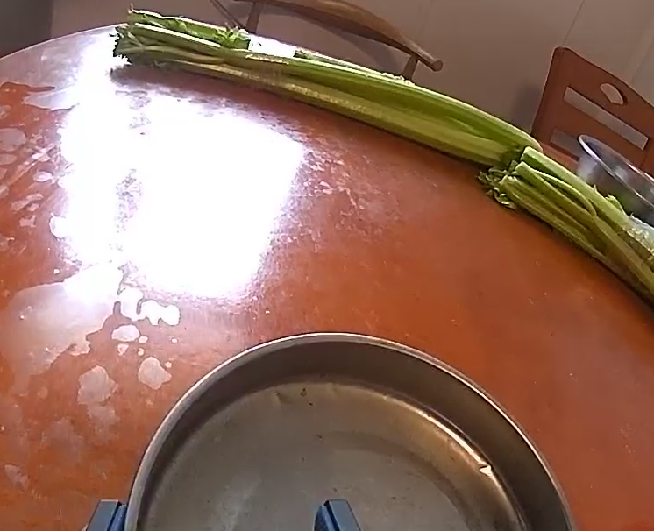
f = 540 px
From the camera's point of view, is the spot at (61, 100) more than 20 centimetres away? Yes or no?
Yes.
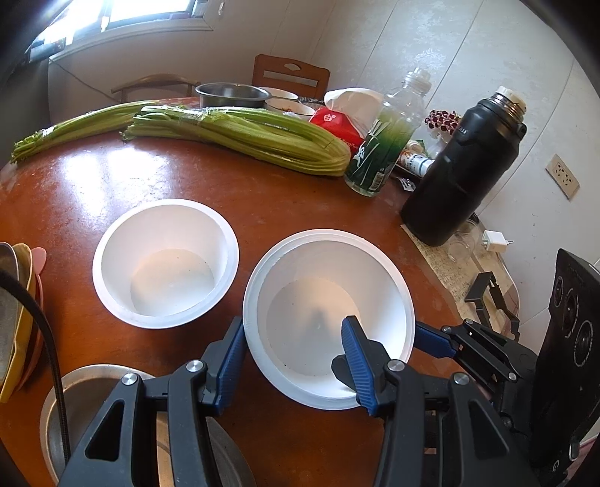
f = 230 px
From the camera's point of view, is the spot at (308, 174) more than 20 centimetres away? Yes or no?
Yes.
